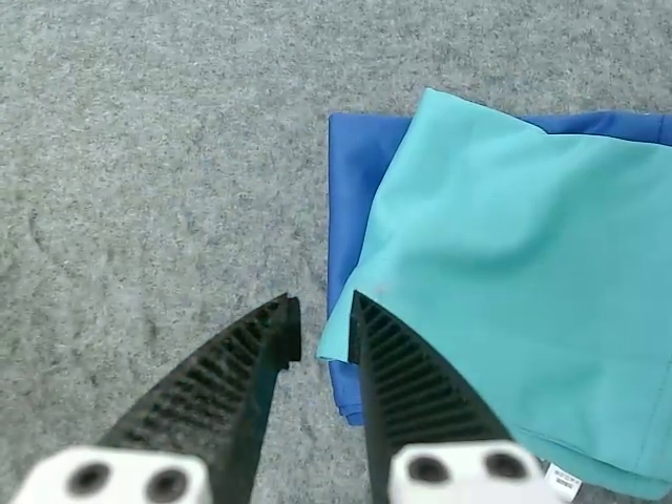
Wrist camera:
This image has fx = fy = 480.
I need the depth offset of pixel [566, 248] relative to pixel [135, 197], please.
approx. -7 cm
